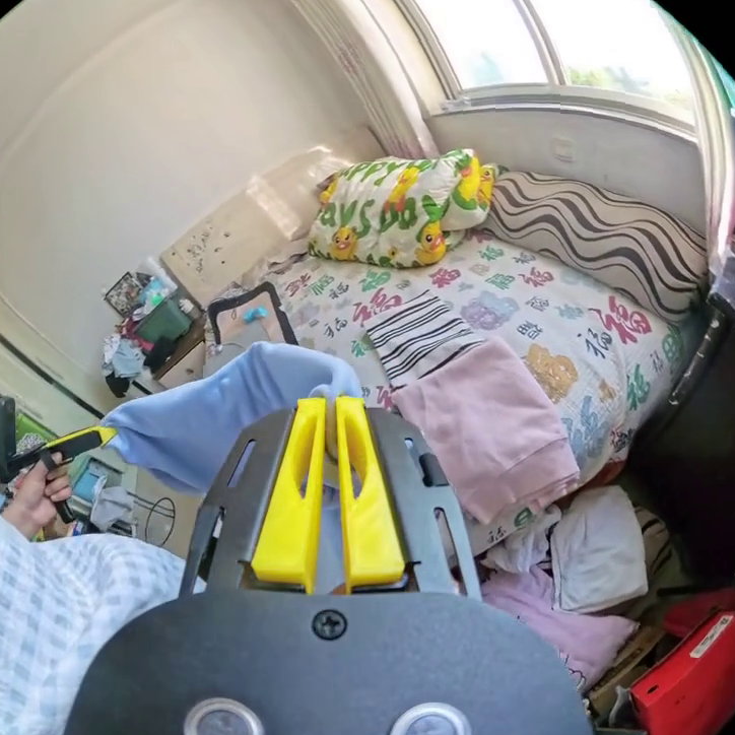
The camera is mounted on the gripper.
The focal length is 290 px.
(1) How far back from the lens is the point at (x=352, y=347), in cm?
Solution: 125.1 centimeters.
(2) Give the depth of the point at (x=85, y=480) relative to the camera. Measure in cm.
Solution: 176.5 centimeters.
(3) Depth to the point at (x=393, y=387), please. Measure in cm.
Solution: 100.5 centimeters.
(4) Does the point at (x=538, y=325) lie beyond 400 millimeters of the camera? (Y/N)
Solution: Y.
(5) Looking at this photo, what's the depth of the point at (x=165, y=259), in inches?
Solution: 88.0 inches.
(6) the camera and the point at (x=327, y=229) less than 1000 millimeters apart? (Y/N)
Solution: N.
